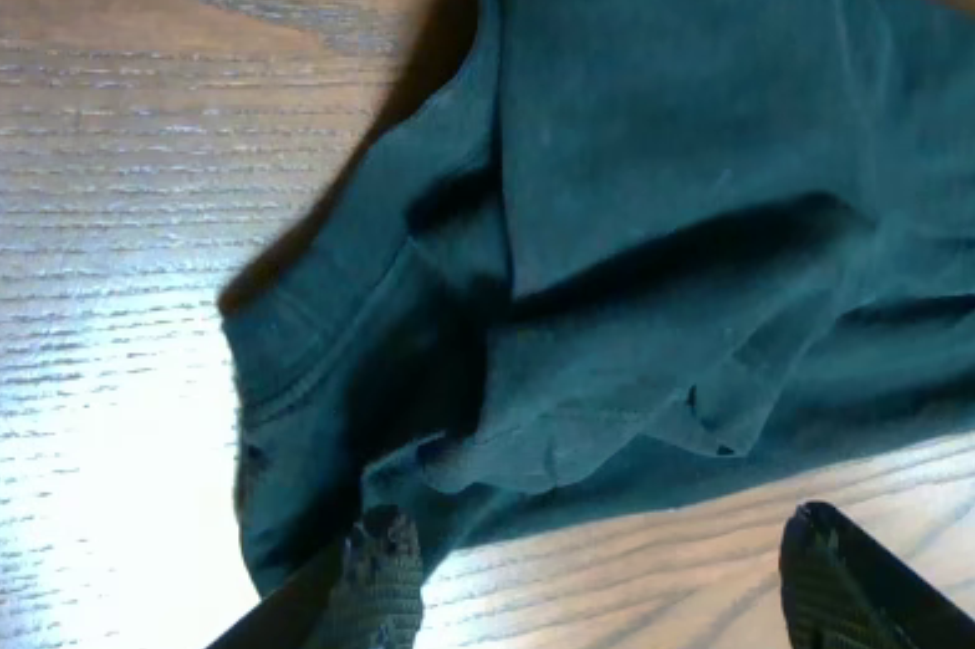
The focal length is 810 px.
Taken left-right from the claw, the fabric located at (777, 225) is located 4.9 cm to the right.
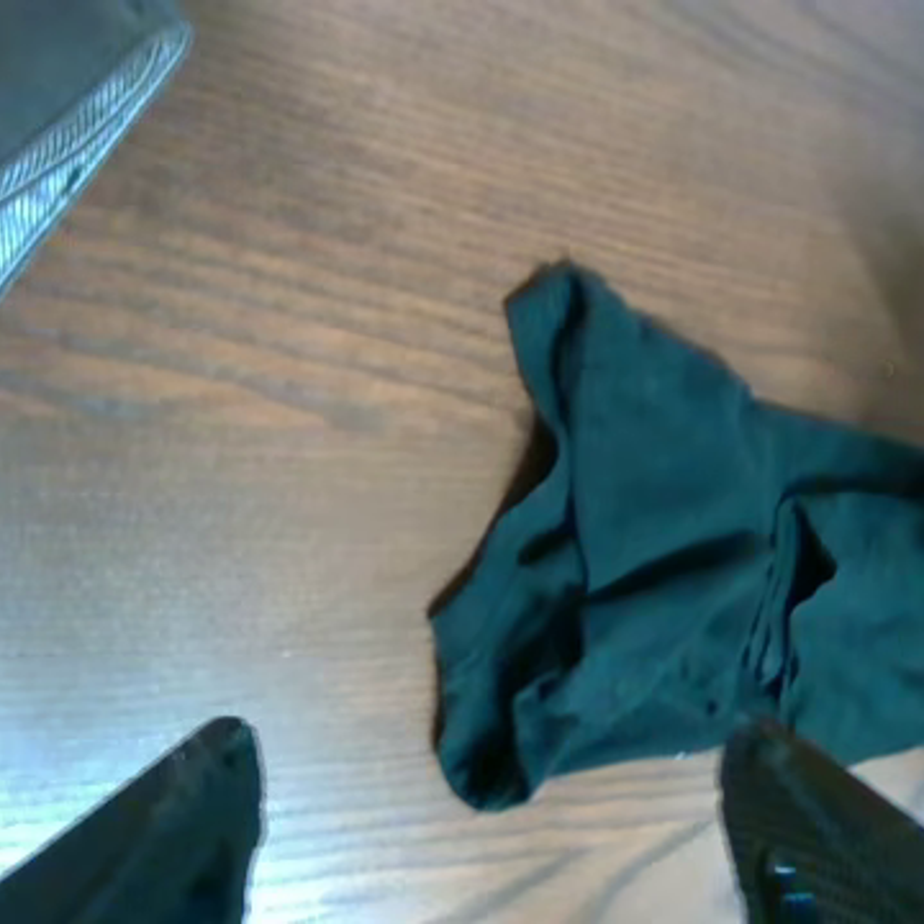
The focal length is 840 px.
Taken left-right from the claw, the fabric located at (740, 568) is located 10.7 cm to the right.
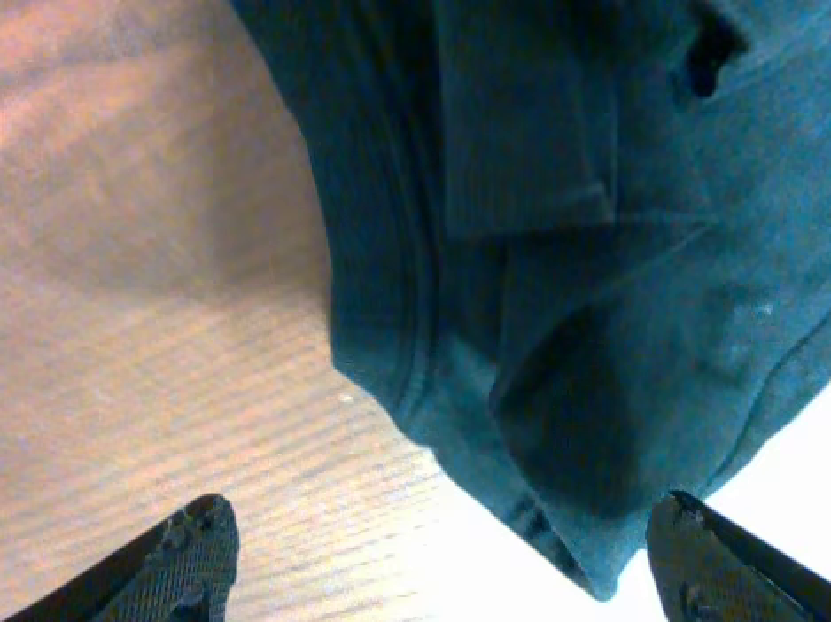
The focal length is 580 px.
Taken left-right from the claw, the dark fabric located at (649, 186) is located 4.3 cm to the right.
